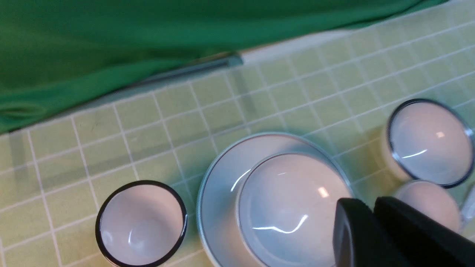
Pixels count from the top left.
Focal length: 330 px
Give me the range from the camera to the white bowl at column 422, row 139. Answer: Approximately 41.4 cm
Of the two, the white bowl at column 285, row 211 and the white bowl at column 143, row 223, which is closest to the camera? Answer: The white bowl at column 143, row 223
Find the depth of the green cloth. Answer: Approximately 33.5 cm
